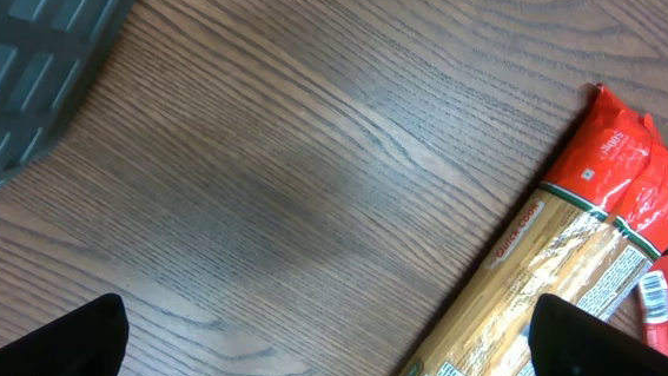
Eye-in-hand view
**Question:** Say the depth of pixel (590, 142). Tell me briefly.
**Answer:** I'd estimate 0.225 m.

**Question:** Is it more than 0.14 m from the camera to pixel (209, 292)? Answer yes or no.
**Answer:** yes

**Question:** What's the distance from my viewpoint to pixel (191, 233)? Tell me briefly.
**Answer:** Maybe 0.232 m.

